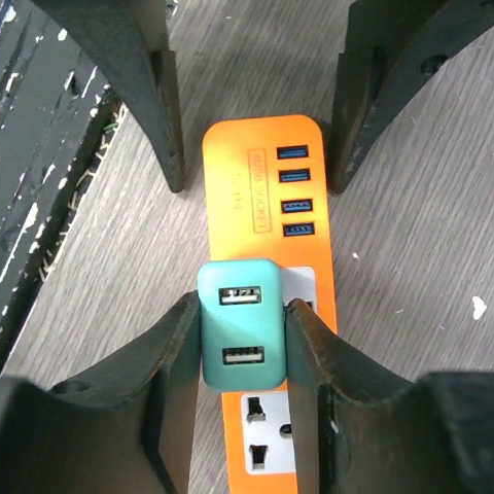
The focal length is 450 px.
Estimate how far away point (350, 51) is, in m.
0.17
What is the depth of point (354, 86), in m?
0.16
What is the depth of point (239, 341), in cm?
13.3
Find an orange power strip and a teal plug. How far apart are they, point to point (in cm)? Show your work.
Orange power strip: at (254, 231), depth ≈ 17.7 cm
Teal plug: at (236, 283), depth ≈ 13.3 cm
Difference in the image plane ≈ 1.9 cm
Depth difference = 17.7 − 13.3 = 4.4 cm
Distance = √(difference in the image plane² + depth difference²) = √(1.9² + 4.4²) = 4.8 cm
